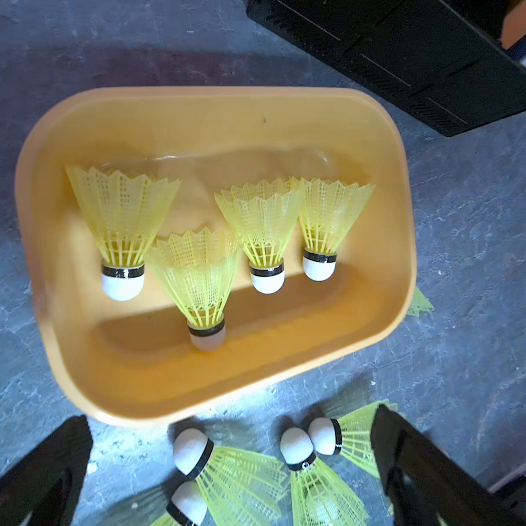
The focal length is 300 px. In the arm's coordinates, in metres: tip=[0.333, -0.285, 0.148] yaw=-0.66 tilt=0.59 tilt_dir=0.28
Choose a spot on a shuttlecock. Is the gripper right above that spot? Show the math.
Shuttlecock: pixel (123, 203)
Going straight down, the gripper lands at: (166, 332)
Error right in the picture: about -0.031 m
Error up in the picture: about 0.079 m
Picture right, in the arm's axes = (cos(yaw), sin(yaw)) = (cos(-0.66), sin(-0.66)) = (0.790, -0.613)
Picture up, in the arm's axes = (-sin(yaw), cos(yaw)) = (0.613, 0.790)
Move = error right * picture right + error up * picture up = -0.031 * (0.790, -0.613) + 0.079 * (0.613, 0.790) = (0.024, 0.081) m
New position = tip + move = (0.333, -0.285) + (0.024, 0.081) = (0.357, -0.204) m
Distance to move = sqrt(0.024^2 + 0.081^2) = 0.084 m
Lined up (within 0.02 m)? 0.084 >= 0.02, so no
